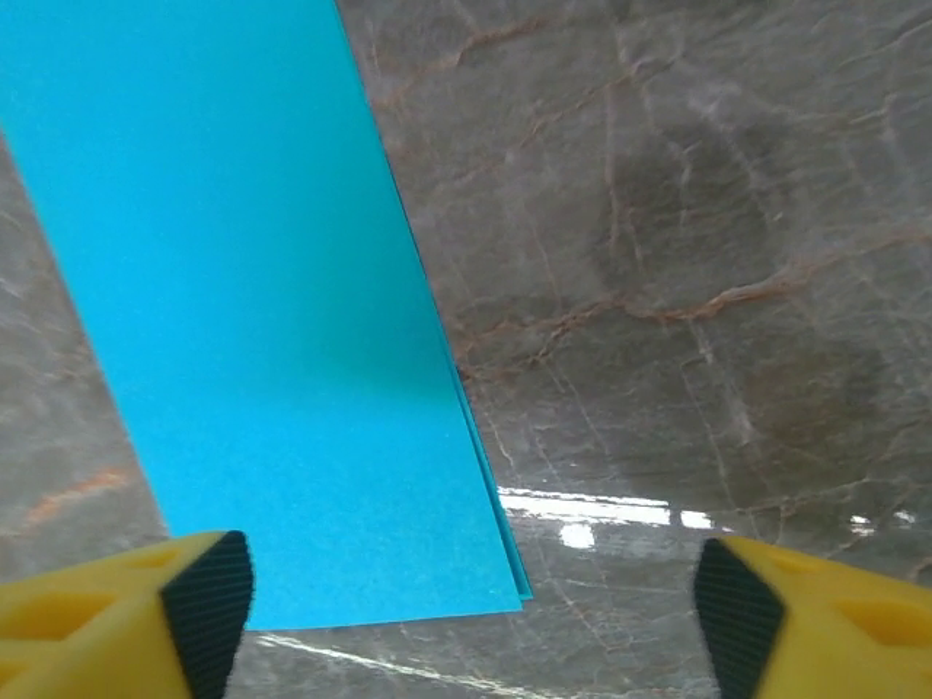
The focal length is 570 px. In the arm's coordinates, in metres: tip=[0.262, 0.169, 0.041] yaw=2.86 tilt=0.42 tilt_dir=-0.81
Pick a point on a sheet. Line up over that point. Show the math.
Sheet: at (248, 293)
Spot straight below the gripper: (521, 484)
Gap right in the picture ≈ -0.064 m
Gap up in the picture ≈ 0.038 m
Picture right, in the arm's axes = (cos(yaw), sin(yaw)) = (cos(2.86), sin(2.86)) = (-0.961, 0.278)
Picture up, in the arm's axes = (-sin(yaw), cos(yaw)) = (-0.278, -0.961)
Move = gap right · picture right + gap up · picture up = -0.064 · (-0.961, 0.278) + 0.038 · (-0.278, -0.961) = (0.051, -0.054) m
Goal = tip + move = (0.262, 0.169) + (0.051, -0.054) = (0.313, 0.115) m
Length of the move = √(0.051² + (-0.054)²) = 0.074 m
Already lined up (within 0.02 m)? 0.074 ≥ 0.02, so no
